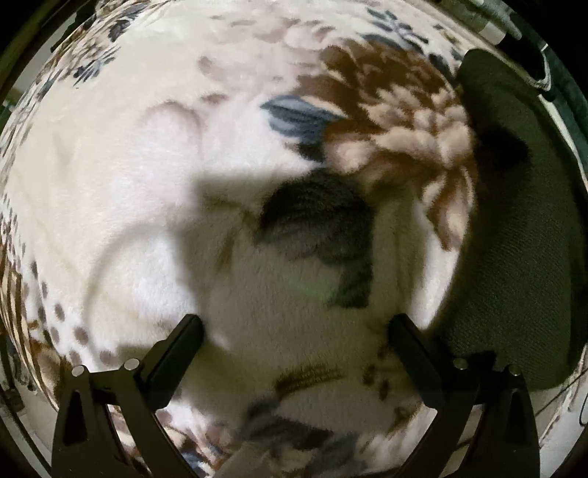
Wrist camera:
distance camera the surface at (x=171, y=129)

about 8.1 cm

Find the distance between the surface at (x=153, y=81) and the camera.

about 7.8 cm

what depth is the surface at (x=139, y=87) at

about 7.8 cm

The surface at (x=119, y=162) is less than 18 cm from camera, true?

yes

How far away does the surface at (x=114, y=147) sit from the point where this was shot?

about 7.8 cm

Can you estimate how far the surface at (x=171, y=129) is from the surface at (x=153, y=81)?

about 4.2 cm

